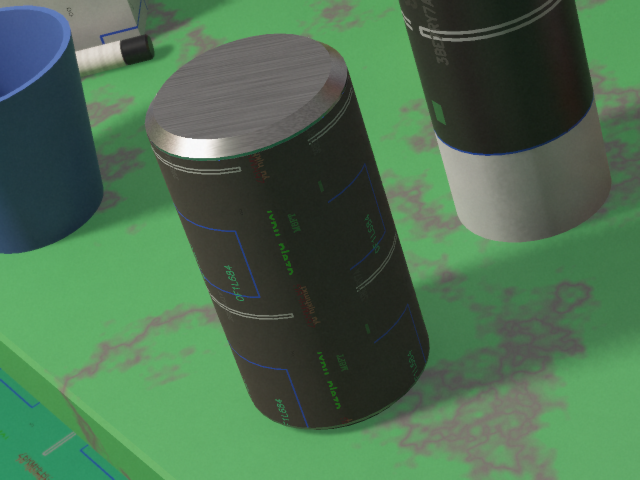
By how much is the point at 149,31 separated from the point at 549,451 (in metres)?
0.38

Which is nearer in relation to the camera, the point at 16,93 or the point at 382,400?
the point at 382,400

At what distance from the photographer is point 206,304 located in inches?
26.10

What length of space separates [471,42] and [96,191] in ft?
0.69

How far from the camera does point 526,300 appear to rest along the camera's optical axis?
2.016 feet

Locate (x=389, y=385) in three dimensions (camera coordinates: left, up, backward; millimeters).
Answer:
(-23, -49, -580)

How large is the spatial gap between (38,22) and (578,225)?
0.809 ft

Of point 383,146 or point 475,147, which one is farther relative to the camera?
point 383,146

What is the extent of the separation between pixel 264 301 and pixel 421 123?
0.19 meters

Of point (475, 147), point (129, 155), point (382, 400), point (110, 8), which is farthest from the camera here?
point (110, 8)

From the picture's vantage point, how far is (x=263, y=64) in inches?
21.53

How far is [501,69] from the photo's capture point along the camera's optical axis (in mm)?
596

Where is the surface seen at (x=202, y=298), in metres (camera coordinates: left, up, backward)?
(0.045, -0.022, -0.667)

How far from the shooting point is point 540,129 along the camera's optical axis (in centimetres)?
61.2

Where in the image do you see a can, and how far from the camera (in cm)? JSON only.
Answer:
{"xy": [291, 228], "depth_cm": 53.4}

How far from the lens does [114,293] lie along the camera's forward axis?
685mm

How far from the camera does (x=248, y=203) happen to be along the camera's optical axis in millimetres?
527

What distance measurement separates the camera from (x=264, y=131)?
1.696 ft
